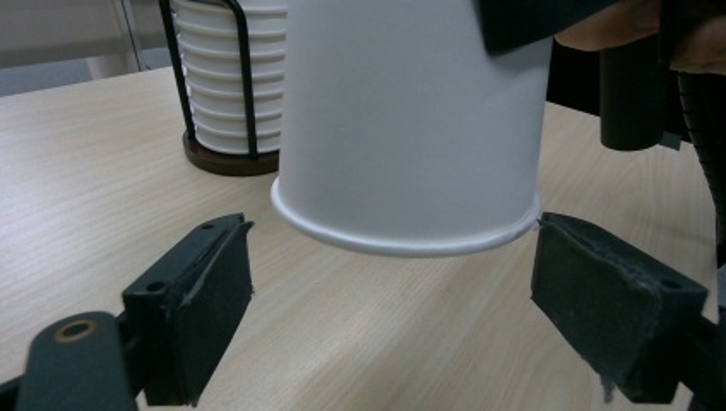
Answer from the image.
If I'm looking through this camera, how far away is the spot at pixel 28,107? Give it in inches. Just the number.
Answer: 14.0
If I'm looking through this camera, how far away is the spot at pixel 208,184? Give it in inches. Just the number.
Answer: 11.0
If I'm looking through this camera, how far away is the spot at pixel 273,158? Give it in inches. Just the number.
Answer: 11.7
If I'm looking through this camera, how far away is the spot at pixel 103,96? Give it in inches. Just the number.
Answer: 15.3
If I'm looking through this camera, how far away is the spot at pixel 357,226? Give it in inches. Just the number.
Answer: 4.1
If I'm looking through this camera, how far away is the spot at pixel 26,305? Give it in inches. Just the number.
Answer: 7.2
